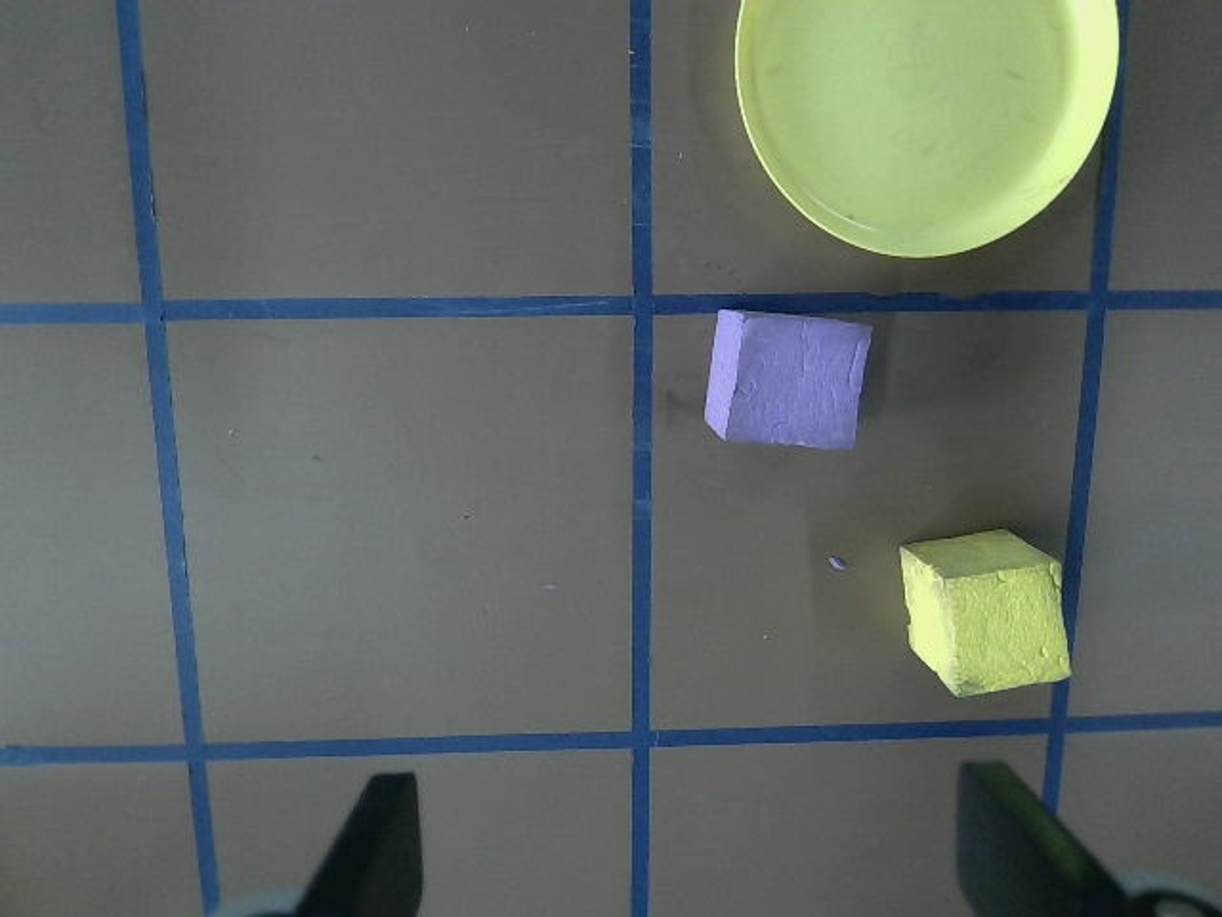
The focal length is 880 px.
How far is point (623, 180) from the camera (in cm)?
43.5
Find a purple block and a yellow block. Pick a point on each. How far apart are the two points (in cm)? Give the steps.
Purple block: at (787, 371), depth: about 39.9 cm
Yellow block: at (982, 593), depth: about 42.1 cm
Offset across the image: about 14.2 cm
Depth offset = 42.1 - 39.9 = 2.2 cm
Straight-line distance = sqrt(offset across the image^2 + depth offset^2) = sqrt(14.2^2 + 2.2^2) = 14.4 cm
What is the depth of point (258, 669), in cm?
47.4
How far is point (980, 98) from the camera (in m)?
0.433
